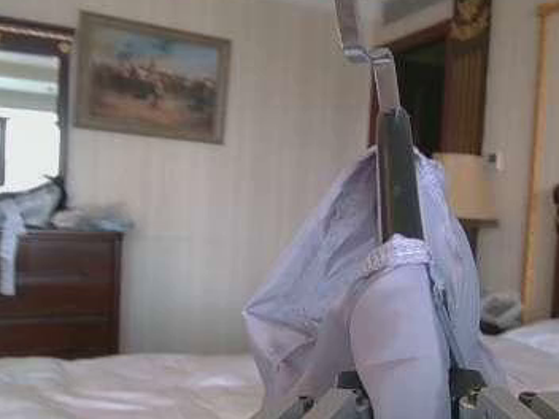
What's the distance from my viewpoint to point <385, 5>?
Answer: around 404.3 centimetres
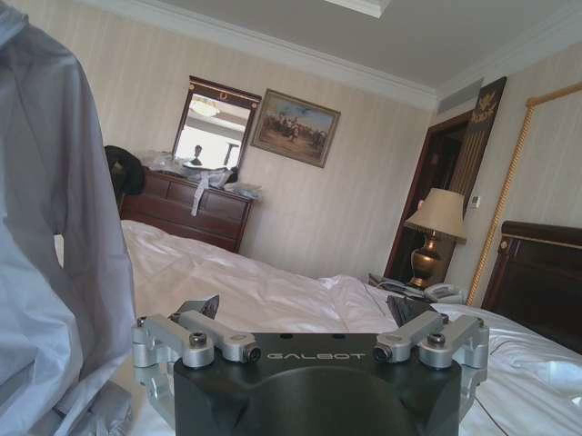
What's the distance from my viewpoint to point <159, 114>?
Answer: around 369.1 centimetres
